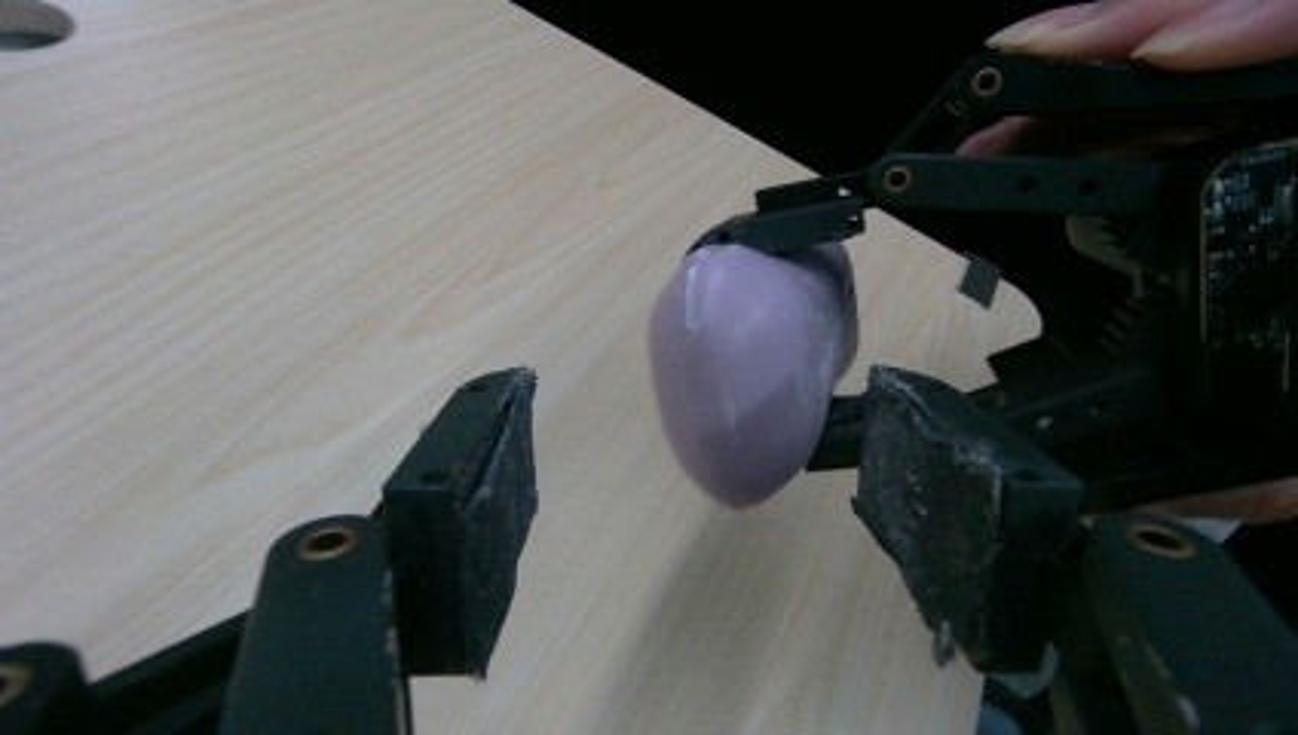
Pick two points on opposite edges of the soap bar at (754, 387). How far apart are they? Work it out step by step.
Physical size ≈ 5.1 cm
Edge pixels: (754, 249), (754, 503)
Apparent size = 503 − 249 = 254 px
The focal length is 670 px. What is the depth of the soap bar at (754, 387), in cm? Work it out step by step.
Distance = focal length × physical size / apparent size = 670 × 5.1 / 254 = 13.5 cm
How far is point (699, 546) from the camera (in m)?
0.25
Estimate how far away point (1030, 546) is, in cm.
6.9
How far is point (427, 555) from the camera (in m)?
0.07
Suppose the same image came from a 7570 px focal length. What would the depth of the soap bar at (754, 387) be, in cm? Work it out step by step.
Distance = focal length × physical size / apparent size = 7570 × 5.1 / 254 = 152.0 cm
